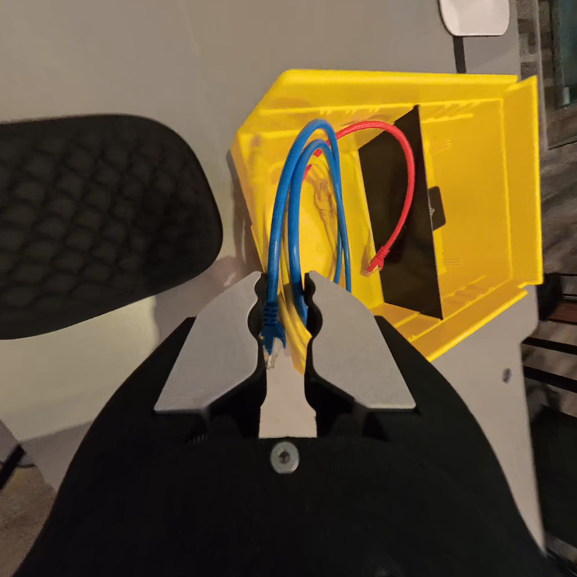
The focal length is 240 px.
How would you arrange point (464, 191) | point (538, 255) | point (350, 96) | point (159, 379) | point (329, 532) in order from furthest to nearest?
point (464, 191) → point (538, 255) → point (350, 96) → point (159, 379) → point (329, 532)

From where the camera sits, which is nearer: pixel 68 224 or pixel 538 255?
pixel 68 224

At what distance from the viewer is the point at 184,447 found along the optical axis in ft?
0.17

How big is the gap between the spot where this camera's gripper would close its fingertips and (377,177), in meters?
0.19

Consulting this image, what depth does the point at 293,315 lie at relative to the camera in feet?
0.50

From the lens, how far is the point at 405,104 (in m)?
0.20

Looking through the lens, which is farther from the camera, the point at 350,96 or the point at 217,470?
the point at 350,96

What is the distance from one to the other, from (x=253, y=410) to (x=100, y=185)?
0.601 ft

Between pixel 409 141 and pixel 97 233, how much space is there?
0.859 feet

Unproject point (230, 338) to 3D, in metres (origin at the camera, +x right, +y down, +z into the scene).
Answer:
(-0.020, 0.018, 0.085)

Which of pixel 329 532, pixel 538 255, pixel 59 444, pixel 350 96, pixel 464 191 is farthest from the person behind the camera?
pixel 464 191

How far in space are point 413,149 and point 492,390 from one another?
54.5 cm

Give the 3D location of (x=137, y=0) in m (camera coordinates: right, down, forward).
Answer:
(-0.111, -0.211, 0.177)

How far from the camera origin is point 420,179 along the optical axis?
0.727ft

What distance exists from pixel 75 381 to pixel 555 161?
10.640 ft

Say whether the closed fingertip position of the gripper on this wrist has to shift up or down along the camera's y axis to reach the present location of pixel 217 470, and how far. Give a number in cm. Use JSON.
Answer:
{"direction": "down", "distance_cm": 4.3}

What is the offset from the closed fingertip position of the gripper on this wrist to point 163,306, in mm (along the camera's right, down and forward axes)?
(-104, 22, 59)

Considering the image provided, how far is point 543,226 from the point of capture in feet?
6.64

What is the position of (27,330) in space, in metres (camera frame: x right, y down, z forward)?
(-0.169, 0.027, 0.156)

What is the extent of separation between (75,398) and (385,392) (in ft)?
0.75

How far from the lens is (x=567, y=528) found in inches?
31.58

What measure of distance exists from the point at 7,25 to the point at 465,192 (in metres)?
0.43

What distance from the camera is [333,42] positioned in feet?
0.82

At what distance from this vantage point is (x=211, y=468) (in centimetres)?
4.8

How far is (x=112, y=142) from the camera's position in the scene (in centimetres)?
16.6

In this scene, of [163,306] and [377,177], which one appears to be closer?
[163,306]

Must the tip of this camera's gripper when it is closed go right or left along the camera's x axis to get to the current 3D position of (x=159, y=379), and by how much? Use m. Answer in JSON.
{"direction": "left", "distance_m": 0.036}
